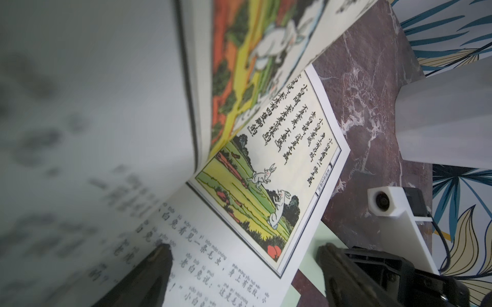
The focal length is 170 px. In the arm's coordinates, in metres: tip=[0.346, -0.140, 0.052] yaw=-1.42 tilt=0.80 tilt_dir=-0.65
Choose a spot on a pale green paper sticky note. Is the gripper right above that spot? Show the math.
Pale green paper sticky note: at (323, 237)
Spot straight below the gripper: (216, 229)
Gap right in the image ≈ 0.135 m
Gap up in the image ≈ -0.036 m
Image right, in the arm's axes = (cos(yaw), sin(yaw)) = (cos(-1.42), sin(-1.42)) = (0.150, -0.989)
Image up, in the arm's axes = (-sin(yaw), cos(yaw)) = (0.989, 0.150)
Move = gap right * image right + gap up * image up = 0.135 * (0.150, -0.989) + (-0.036) * (0.989, 0.150) = (-0.015, -0.139) m
New position = tip + move = (0.346, -0.140) + (-0.015, -0.139) = (0.331, -0.279) m
Length of the move = sqrt((-0.015)^2 + (-0.139)^2) = 0.140 m
Lined up (within 0.02 m)? 0.140 >= 0.02, so no
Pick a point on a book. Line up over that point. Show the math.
Book: at (216, 166)
Spot straight below the gripper: (216, 229)
Gap right in the image ≈ -0.002 m
Gap up in the image ≈ 0.043 m
Image right, in the arm's axes = (cos(yaw), sin(yaw)) = (cos(-1.42), sin(-1.42)) = (0.150, -0.989)
Image up, in the arm's axes = (-sin(yaw), cos(yaw)) = (0.989, 0.150)
Move = gap right * image right + gap up * image up = -0.002 * (0.150, -0.989) + 0.043 * (0.989, 0.150) = (0.042, 0.008) m
New position = tip + move = (0.346, -0.140) + (0.042, 0.008) = (0.388, -0.132) m
Length of the move = sqrt(0.042^2 + 0.008^2) = 0.043 m
Lined up before the move (within 0.02 m)? 0.043 >= 0.02, so no
